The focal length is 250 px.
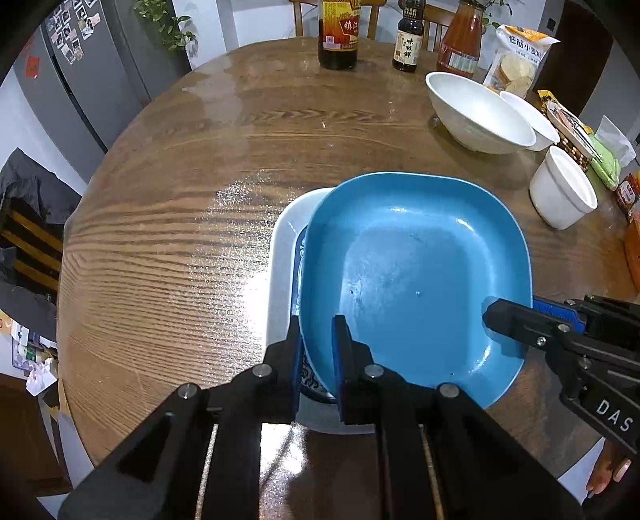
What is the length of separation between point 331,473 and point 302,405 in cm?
5.5

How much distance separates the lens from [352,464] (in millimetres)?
109

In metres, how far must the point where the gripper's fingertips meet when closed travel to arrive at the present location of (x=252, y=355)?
0.049

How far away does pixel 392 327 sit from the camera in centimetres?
12.3

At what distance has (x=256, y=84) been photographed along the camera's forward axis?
283 millimetres

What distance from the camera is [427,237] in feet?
0.455

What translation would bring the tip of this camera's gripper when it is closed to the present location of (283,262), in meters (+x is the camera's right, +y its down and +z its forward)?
(-0.021, -0.034, 0.002)

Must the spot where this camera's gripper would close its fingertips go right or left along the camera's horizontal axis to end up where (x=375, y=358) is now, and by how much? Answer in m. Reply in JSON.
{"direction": "right", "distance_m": 0.029}

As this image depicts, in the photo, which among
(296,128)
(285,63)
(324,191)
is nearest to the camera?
(324,191)

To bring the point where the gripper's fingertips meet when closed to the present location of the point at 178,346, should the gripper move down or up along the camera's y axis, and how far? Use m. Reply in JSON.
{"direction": "down", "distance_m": 0.023}

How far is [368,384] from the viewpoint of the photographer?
0.073 meters

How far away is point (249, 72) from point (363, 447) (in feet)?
1.614

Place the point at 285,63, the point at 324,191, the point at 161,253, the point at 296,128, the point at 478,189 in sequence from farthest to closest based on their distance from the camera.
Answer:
1. the point at 285,63
2. the point at 296,128
3. the point at 161,253
4. the point at 324,191
5. the point at 478,189

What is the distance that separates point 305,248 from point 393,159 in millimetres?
144

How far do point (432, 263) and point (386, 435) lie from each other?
105 millimetres

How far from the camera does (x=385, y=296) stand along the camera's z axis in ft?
0.424

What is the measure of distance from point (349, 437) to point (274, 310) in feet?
0.291

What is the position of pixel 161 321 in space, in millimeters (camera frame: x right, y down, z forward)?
(-116, 44, 148)

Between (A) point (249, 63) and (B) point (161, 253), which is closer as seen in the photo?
(B) point (161, 253)

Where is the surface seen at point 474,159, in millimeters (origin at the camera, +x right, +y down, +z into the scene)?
(170, -112, 216)

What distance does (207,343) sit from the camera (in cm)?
14.2

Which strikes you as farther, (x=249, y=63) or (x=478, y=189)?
(x=249, y=63)

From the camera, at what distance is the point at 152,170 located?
8.42 inches

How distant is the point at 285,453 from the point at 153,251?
18.1 centimetres

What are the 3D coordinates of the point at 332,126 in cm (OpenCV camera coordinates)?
(1.2, -14.2, 23.0)

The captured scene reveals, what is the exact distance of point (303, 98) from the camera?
0.258 metres

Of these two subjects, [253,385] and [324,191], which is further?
[324,191]
